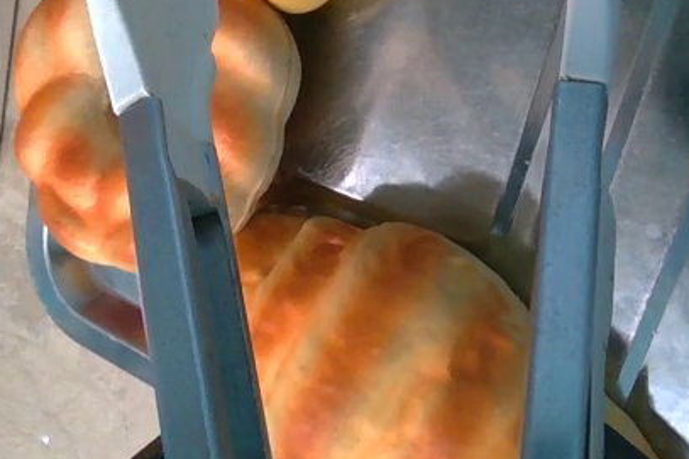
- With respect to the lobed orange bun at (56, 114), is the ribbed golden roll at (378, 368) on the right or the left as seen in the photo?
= right
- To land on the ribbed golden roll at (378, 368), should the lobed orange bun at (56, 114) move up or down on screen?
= down
